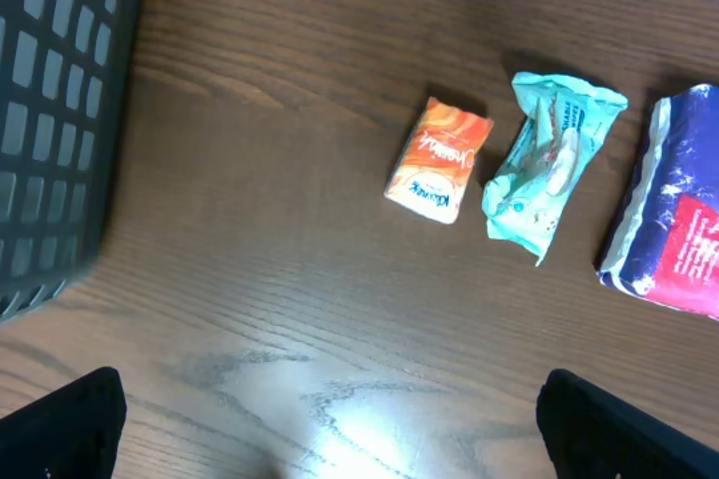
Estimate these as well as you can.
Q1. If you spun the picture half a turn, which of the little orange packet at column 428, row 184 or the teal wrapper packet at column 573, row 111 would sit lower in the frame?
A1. The teal wrapper packet.

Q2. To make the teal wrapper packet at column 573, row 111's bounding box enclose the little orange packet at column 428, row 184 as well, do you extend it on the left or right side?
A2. Left.

